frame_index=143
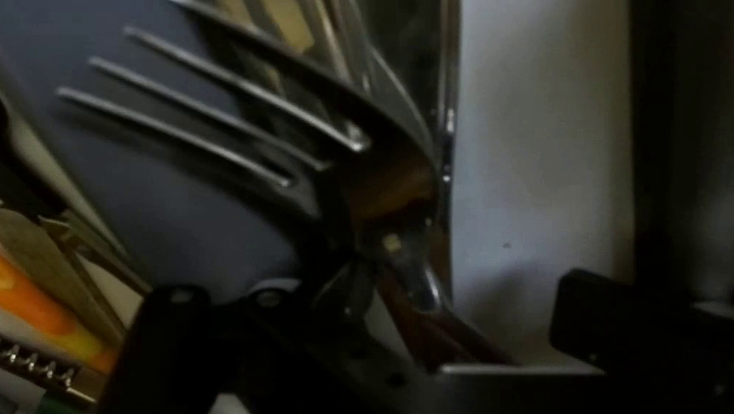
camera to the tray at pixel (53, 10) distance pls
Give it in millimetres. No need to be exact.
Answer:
Approximately 88 mm.
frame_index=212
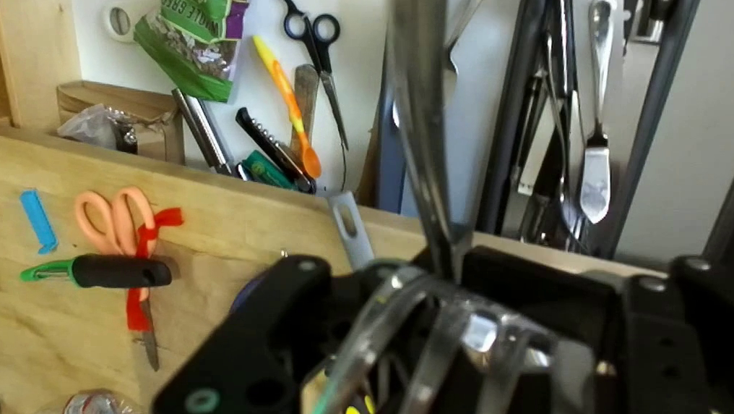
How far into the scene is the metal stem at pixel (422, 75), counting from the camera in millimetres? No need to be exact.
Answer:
Approximately 124 mm.
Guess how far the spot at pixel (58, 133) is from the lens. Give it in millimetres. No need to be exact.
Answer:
The camera is 593 mm from the spot at pixel (58, 133).
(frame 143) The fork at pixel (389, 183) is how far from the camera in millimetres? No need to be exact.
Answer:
Approximately 118 mm.
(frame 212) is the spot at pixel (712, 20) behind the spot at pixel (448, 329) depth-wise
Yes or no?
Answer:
yes
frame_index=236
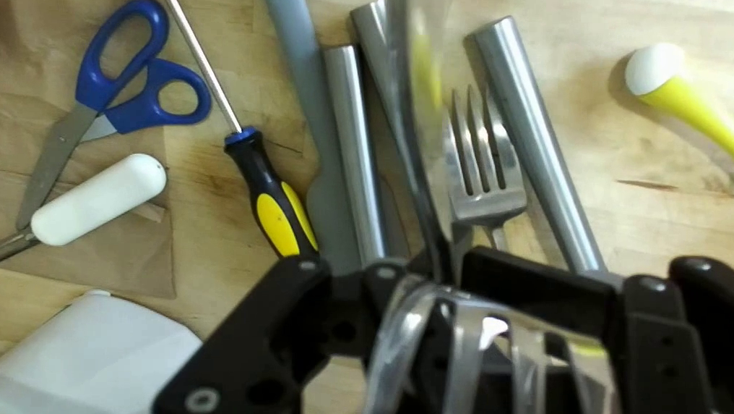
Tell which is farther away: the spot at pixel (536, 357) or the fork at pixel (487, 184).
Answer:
The fork at pixel (487, 184) is more distant.
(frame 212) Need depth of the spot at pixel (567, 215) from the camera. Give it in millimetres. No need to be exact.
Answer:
Looks like 494 mm.
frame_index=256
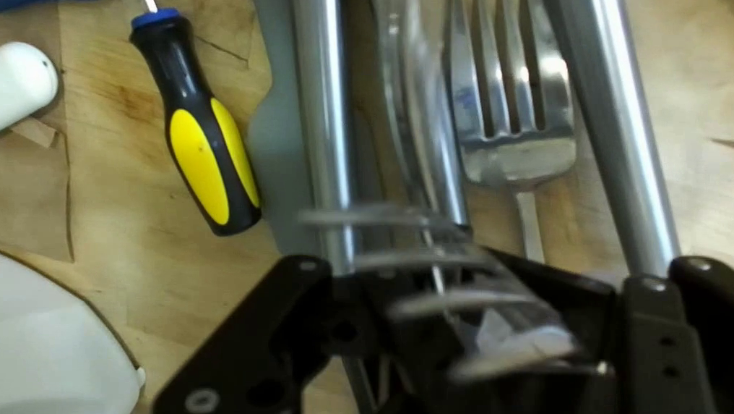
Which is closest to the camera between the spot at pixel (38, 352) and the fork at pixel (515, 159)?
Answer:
That's the fork at pixel (515, 159).
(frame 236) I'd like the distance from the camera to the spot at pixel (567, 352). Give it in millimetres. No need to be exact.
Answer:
It's about 93 mm away.
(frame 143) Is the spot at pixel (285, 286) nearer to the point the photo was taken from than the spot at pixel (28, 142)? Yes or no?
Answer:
yes
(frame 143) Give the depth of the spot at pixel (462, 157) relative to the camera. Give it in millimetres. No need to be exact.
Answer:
Roughly 130 mm from the viewpoint.
